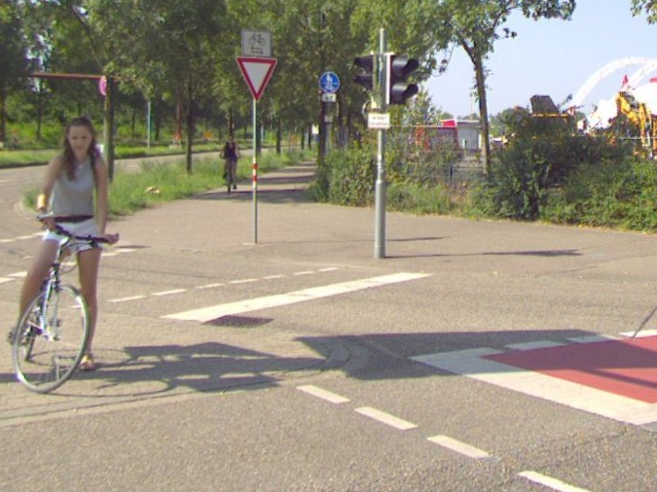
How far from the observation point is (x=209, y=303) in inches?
386

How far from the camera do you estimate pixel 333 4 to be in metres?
30.8

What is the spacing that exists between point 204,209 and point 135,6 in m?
5.38

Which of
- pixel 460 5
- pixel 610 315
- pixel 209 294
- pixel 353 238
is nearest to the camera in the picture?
pixel 610 315

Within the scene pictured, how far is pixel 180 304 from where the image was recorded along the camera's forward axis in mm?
9679

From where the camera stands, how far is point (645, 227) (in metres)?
18.4

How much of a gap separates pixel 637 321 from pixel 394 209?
13.2 metres

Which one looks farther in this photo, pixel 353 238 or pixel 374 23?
pixel 374 23

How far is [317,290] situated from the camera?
1097 centimetres

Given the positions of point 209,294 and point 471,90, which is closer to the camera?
point 209,294

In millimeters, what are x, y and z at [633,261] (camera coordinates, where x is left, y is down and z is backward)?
(-4563, 228, -14222)

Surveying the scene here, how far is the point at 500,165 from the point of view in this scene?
20519mm

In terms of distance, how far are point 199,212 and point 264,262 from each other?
8006 mm

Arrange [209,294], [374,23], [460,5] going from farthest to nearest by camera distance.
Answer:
[374,23] > [460,5] > [209,294]

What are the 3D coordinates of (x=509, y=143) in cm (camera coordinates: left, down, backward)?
(-429, -233, -2244)

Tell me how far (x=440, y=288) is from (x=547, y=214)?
935cm

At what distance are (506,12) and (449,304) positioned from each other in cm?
998

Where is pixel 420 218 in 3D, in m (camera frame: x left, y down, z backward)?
(-1.97, -0.57, -20.23)

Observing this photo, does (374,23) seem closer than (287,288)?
No

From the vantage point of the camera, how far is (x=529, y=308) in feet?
32.0

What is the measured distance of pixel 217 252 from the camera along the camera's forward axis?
15433mm

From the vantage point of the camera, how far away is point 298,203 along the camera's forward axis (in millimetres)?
23774

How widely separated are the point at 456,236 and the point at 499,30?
454 centimetres
